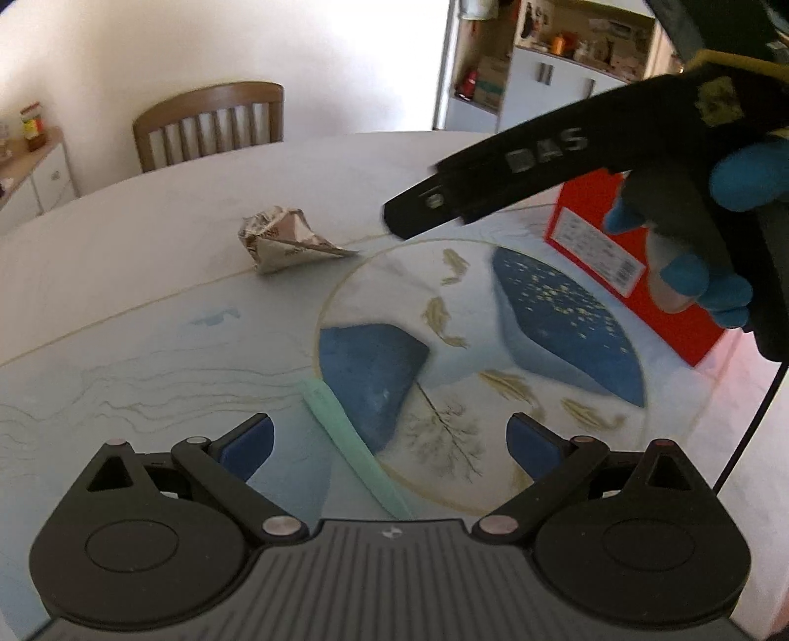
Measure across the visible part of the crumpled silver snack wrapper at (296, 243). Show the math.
Physical size ≈ 4.0 cm
Edge pixels: (289, 208), (301, 264)
Size in pixels = √((301 − 289)² + (264 − 208)²) = 57 px
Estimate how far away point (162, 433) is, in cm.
16.5
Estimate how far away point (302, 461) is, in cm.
16.8
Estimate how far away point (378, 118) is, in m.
1.129
